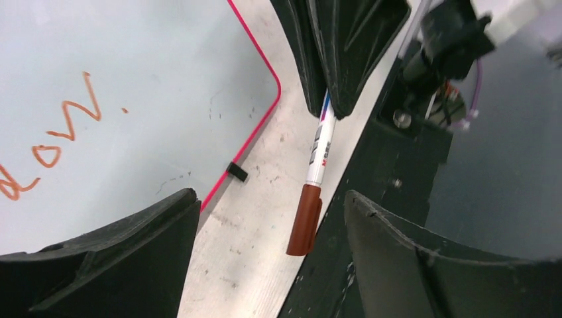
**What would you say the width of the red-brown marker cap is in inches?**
0.5 inches

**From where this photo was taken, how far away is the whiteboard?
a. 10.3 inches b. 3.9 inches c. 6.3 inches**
a. 10.3 inches

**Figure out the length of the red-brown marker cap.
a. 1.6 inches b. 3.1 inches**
a. 1.6 inches

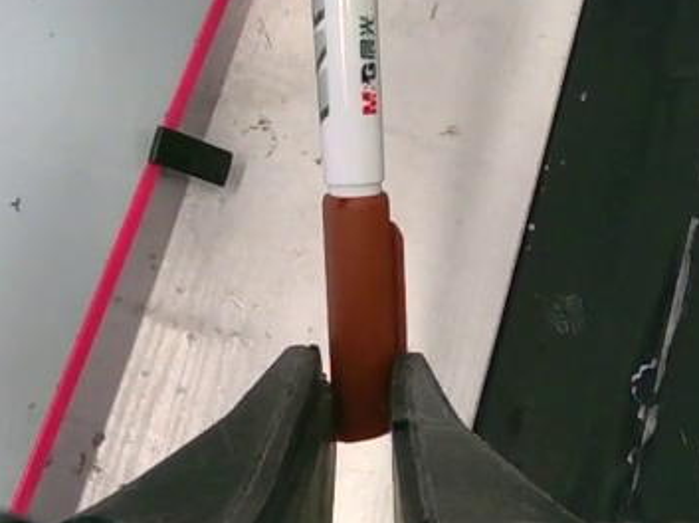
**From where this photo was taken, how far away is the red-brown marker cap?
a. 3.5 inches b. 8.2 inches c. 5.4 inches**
c. 5.4 inches

